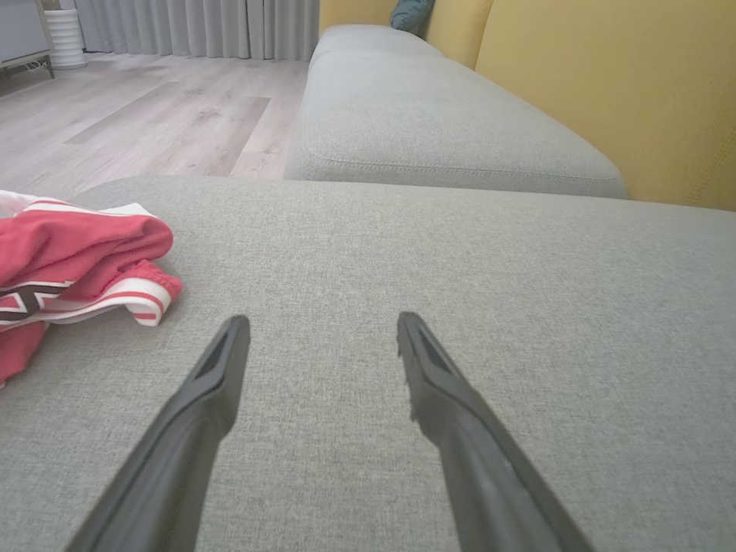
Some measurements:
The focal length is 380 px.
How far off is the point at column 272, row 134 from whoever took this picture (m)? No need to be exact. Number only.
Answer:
1.66
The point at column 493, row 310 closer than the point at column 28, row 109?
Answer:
Yes.
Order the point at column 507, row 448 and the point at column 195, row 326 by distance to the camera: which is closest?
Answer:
point at column 507, row 448
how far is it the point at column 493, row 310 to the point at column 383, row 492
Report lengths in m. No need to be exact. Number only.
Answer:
0.14
